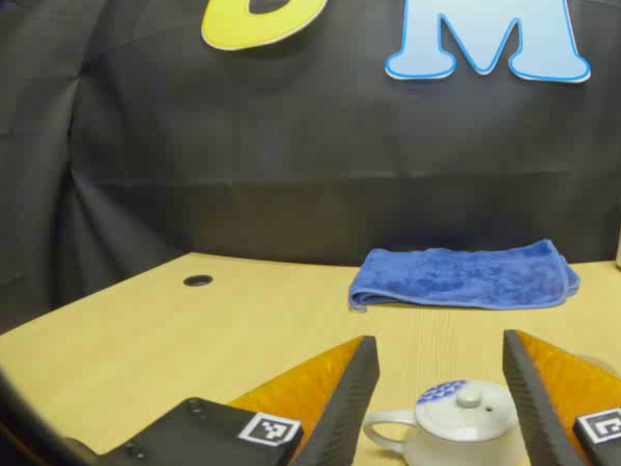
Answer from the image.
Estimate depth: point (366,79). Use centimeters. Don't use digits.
Fifty-three centimetres.

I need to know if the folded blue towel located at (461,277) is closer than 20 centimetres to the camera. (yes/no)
No.

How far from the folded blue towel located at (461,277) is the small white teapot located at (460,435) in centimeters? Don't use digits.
Thirty-seven centimetres.

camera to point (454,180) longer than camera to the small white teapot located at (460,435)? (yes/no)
Yes.

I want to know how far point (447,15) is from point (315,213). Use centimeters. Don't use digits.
Forty-nine centimetres.

